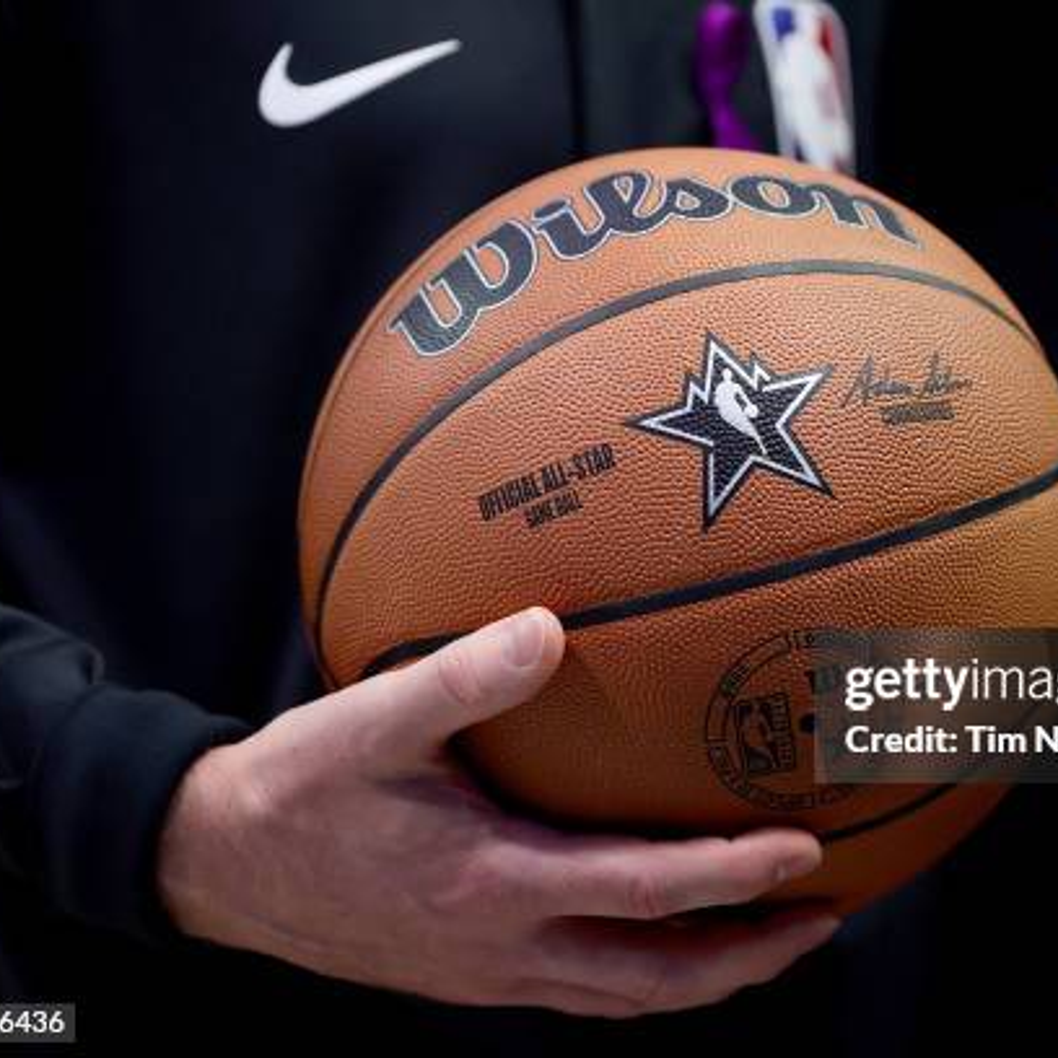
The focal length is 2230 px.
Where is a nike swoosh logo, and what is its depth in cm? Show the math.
Pixel: (335, 89)
Opposite edges: (260, 105), (460, 47)
Apparent size = sqrt((460 - 260)^2 + (105 - 47)^2) = 208 px
Physical size: about 7.6 cm
Depth = focal length * physical size / apparent size = 2230 * 7.6 / 208 = 81.5 cm
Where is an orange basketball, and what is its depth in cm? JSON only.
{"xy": [691, 483], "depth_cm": 63.1}
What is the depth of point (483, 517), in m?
0.641
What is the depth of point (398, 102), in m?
0.818
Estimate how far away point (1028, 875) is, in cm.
101.9
